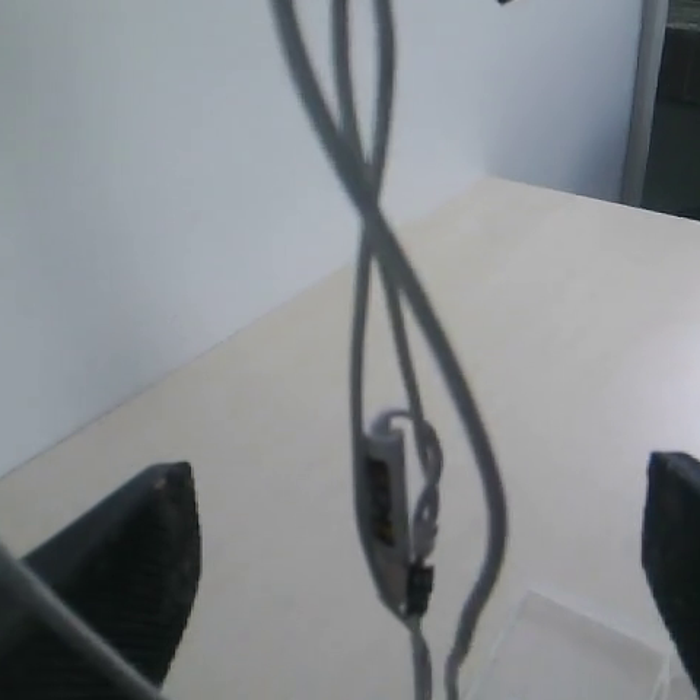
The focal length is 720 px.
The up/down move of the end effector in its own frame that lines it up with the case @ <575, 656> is 0.272 m down.
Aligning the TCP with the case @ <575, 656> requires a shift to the right.
